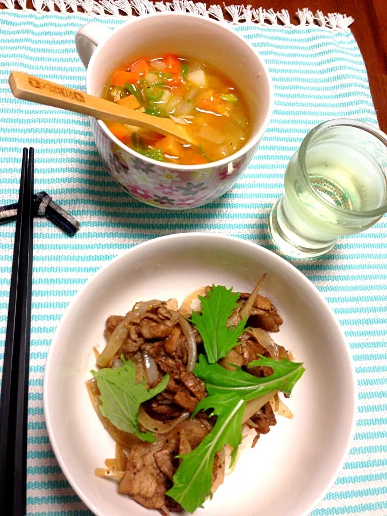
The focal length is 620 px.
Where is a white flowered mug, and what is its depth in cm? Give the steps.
Position in the image: (188, 45)
Opposite edges: (156, 14), (196, 206)
Span in pixels = sqrt((196 - 156)^2 + (206 - 14)^2) = 196 px
Actual span: about 12.2 cm
Distance from the camera = focal length * actual span / span in pixels = 620 * 12.2 / 196 = 38.6 cm
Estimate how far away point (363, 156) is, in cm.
42.2
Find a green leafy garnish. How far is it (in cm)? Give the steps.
Position in the image: (227, 420)
Opposite edges: (176, 500), (265, 357)
Span in pixels = sqrt((265 - 176)^2 + (500 - 357)^2) = 168 px
Actual span: about 9.6 cm
Distance from the camera = focal length * actual span / span in pixels = 620 * 9.6 / 168 = 35.4 cm
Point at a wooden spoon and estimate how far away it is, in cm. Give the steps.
Position in the image: (88, 105)
Opposite edges: (8, 81), (195, 141)
Span in pixels = sqrt((195 - 8)^2 + (141 - 81)^2) = 196 px
Actual span: about 10.8 cm
Distance from the camera = focal length * actual span / span in pixels = 620 * 10.8 / 196 = 34.2 cm
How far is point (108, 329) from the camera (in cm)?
38.8
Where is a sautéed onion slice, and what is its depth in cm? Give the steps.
Position in the image: (122, 332)
Opposite edges: (98, 364), (151, 299)
Span in pixels = sqrt((151 - 98)^2 + (364 - 299)^2) = 84 px
Actual span: about 5.2 cm
Distance from the camera = focal length * actual span / span in pixels = 620 * 5.2 / 84 = 38.4 cm
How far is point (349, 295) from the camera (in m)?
0.435
